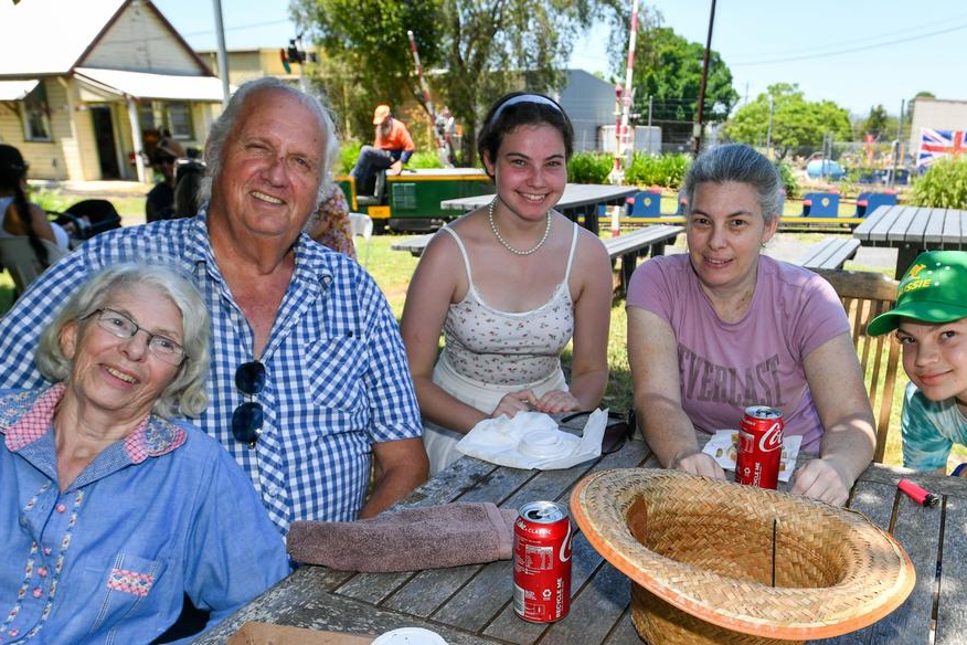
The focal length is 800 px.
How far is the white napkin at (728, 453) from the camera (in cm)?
226.6
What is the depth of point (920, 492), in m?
2.002
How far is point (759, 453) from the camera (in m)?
1.870
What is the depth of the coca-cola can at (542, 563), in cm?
144.5
